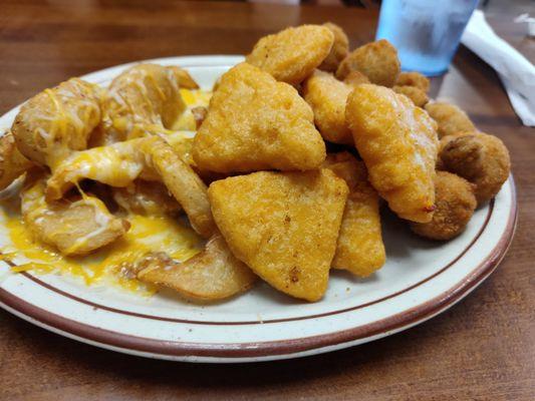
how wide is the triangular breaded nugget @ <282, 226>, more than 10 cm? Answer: No.
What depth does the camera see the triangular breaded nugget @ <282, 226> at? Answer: Somewhere near 30 cm.
